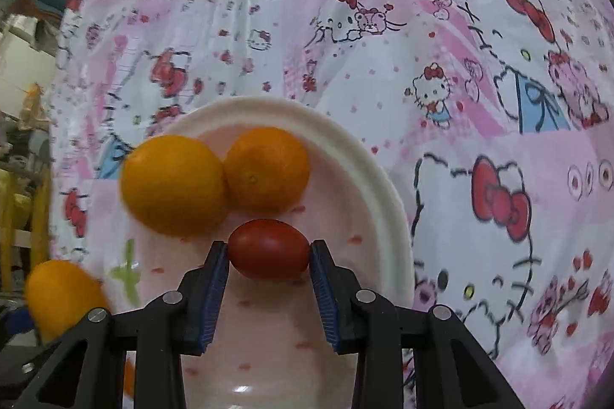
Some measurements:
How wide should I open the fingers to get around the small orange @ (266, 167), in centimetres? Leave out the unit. 4.3
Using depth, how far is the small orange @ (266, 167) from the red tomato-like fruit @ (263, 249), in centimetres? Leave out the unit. 3.7
